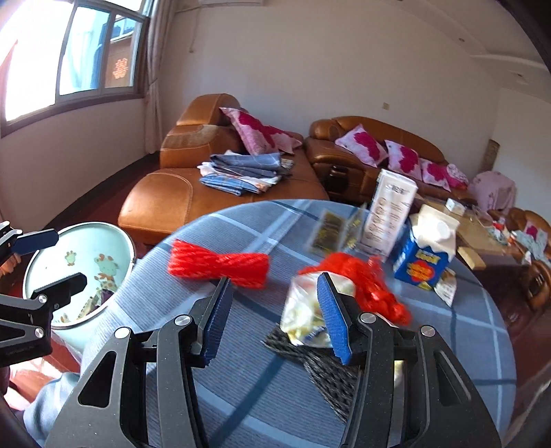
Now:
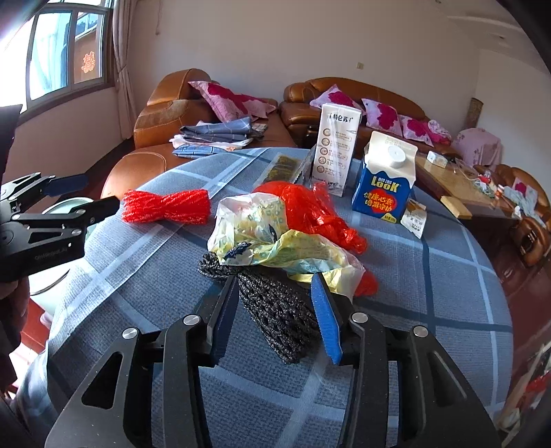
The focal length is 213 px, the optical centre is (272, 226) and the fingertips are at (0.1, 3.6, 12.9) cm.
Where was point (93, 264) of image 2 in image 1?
[135, 319]
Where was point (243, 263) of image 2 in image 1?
[318, 345]
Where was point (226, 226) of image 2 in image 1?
[302, 308]
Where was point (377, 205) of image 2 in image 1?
[416, 274]
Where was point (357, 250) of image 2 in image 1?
[403, 323]
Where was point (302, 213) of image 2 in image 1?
[359, 287]
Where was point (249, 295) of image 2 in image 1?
[321, 373]
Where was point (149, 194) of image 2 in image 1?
[203, 249]
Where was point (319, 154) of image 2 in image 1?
[370, 221]
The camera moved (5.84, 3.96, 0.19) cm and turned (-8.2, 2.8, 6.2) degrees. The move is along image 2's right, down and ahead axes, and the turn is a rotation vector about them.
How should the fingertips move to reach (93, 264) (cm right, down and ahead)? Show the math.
Match in image 1: (135, 319)
Lens distortion: too large to triangulate
Estimated depth ≈ 16.1 cm
Right of the camera ≈ -18.8 cm
Down from the camera ≈ 4.0 cm
From the fingertips = (right, down, depth) - fingertips = (-18.8, 4.0, 16.1) - (0.1, 3.6, 12.9) = (-18.9, 0.4, 3.2) cm
Between the fingers? no
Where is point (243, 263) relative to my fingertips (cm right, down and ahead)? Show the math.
Match in image 1: (318, 345)
Lens distortion: too large to triangulate
Estimated depth ≈ 15.6 cm
Right of the camera = (x - centre x) * depth / focal length = (243 - 272) * 15.6 / 213 = -2.1 cm
Down from the camera = (y - centre y) * depth / focal length = (263 - 226) * 15.6 / 213 = 2.7 cm
From the fingertips = (right, down, depth) - fingertips = (-2.1, 2.7, 15.6) - (0.1, 3.6, 12.9) = (-2.2, -0.9, 2.7) cm
Between the fingers? no
